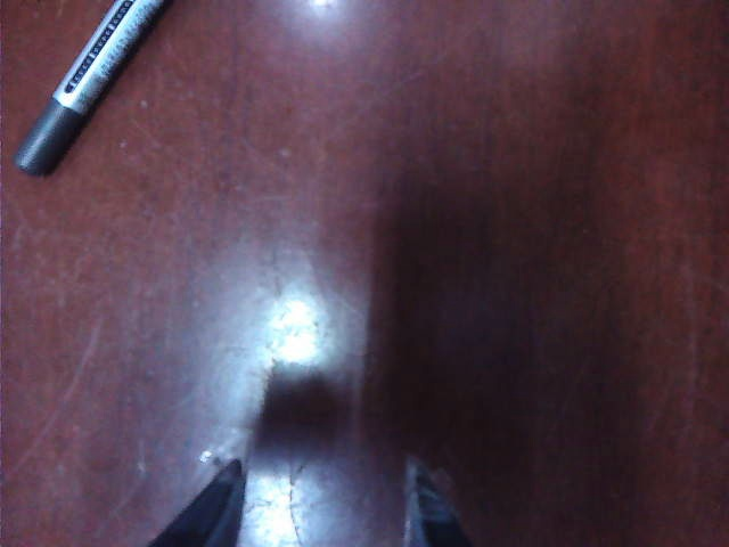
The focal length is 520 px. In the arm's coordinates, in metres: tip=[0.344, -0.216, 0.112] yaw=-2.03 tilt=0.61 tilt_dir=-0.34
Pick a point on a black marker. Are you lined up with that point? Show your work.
Black marker: pixel (130, 17)
Where the gripper would land, going straight down: (360, 420)
Offset right in the image ≈ -0.071 m
Offset up in the image ≈ 0.119 m
Image right, in the arm's axes = (cos(yaw), sin(yaw)) = (cos(-2.03), sin(-2.03)) = (-0.443, -0.896)
Image up, in the arm's axes = (-sin(yaw), cos(yaw)) = (0.896, -0.443)
Move = offset right × image right + offset up × image up = -0.071 × (-0.443, -0.896) + 0.119 × (0.896, -0.443) = (0.138, 0.011) m
Goal = tip + move = (0.344, -0.216) + (0.138, 0.011) = (0.482, -0.205) m
Length of the move = √(0.138² + 0.011²) = 0.138 m
Lined up (within 0.02 m)? 0.138 ≥ 0.02, so no
